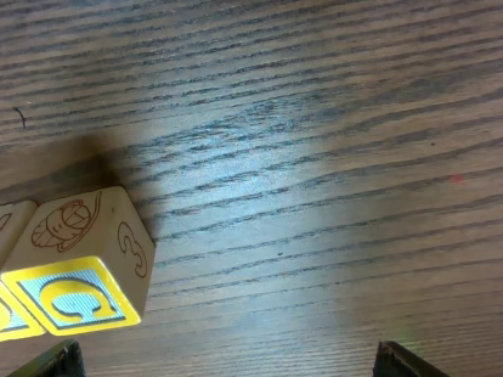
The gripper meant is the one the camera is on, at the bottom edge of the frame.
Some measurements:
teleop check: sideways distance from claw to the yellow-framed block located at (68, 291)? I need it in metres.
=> Left: 0.042m
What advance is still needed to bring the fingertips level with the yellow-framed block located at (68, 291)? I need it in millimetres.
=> 16mm
